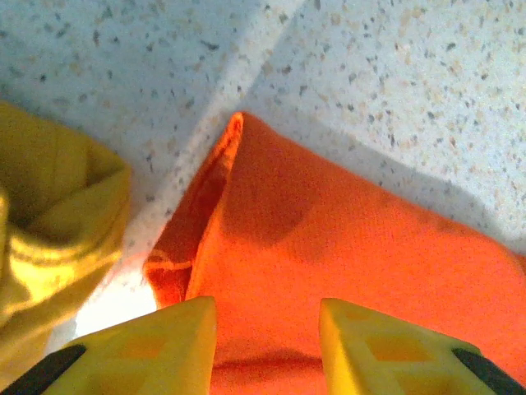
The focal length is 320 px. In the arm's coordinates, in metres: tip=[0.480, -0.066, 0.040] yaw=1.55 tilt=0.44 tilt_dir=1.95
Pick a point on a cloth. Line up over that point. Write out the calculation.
Cloth: at (64, 185)
Going straight down, the gripper lands at: (242, 276)
Offset right in the image ≈ -0.047 m
Offset up in the image ≈ 0.041 m
Image right, in the arm's axes = (cos(yaw), sin(yaw)) = (cos(1.55), sin(1.55)) = (0.021, 1.000)
Image up, in the arm's axes = (-sin(yaw), cos(yaw)) = (-1.000, 0.021)
Move = offset right × image right + offset up × image up = -0.047 × (0.021, 1.000) + 0.041 × (-1.000, 0.021) = (-0.042, -0.046) m
Target = tip + move = (0.480, -0.066) + (-0.042, -0.046) = (0.438, -0.112) m
Length of the move = √((-0.042)² + (-0.046)²) = 0.062 m
Lined up before the move (within 0.02 m)? 0.062 ≥ 0.02, so no
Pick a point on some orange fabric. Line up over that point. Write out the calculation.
Orange fabric: at (278, 230)
Going straight down, the gripper lands at: (242, 276)
Offset right in the image ≈ 0.013 m
Offset up in the image ≈ 0.016 m
Image right, in the arm's axes = (cos(yaw), sin(yaw)) = (cos(1.55), sin(1.55)) = (0.021, 1.000)
Image up, in the arm's axes = (-sin(yaw), cos(yaw)) = (-1.000, 0.021)
Move = offset right × image right + offset up × image up = 0.013 × (0.021, 1.000) + 0.016 × (-1.000, 0.021) = (-0.016, 0.013) m
Target = tip + move = (0.480, -0.066) + (-0.016, 0.013) = (0.464, -0.053) m
Length of the move = √((-0.016)² + 0.013²) = 0.021 m
Lined up before the move (within 0.02 m)? 0.021 ≥ 0.02, so no
